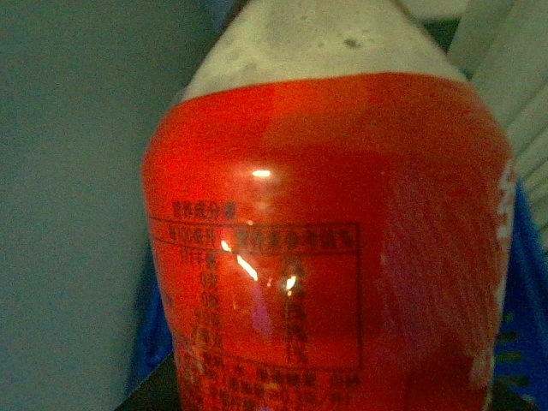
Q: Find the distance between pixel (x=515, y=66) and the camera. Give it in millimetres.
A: Pixel (x=515, y=66) sits about 376 mm away.
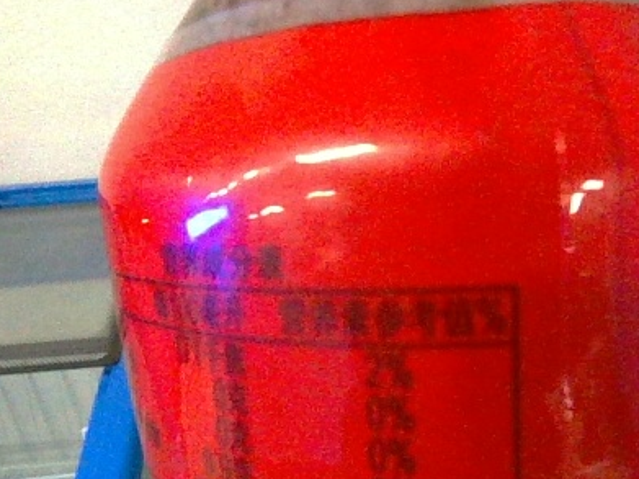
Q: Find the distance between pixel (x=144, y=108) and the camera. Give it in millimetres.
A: Pixel (x=144, y=108) sits about 72 mm away.
